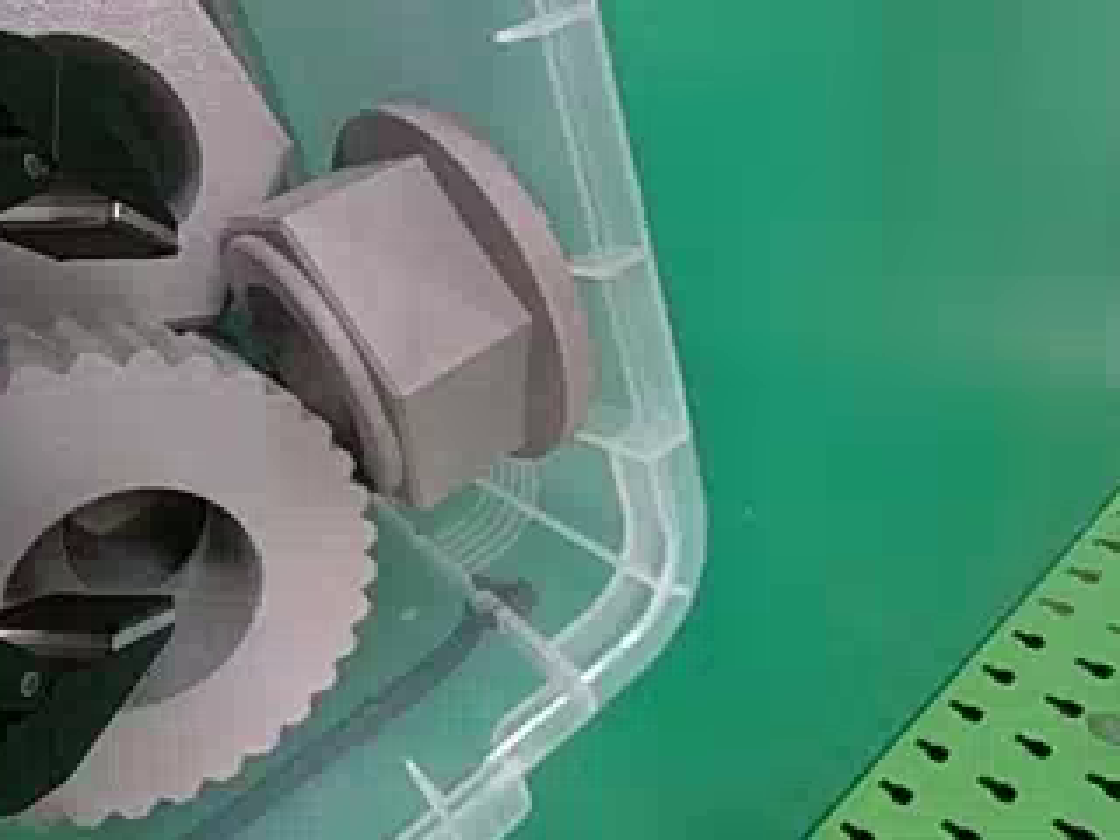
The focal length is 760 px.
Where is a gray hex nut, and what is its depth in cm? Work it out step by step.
Position in the image: (369, 229)
Edge pixels: (333, 177), (496, 459)
Apparent size = √((496 − 333)² + (459 − 177)²) = 326 px
Physical size ≈ 7.4 cm
Distance = focal length × physical size / apparent size = 760 × 7.4 / 326 = 17.3 cm
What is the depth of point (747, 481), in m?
0.436
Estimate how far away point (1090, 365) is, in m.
0.652
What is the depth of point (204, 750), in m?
0.181
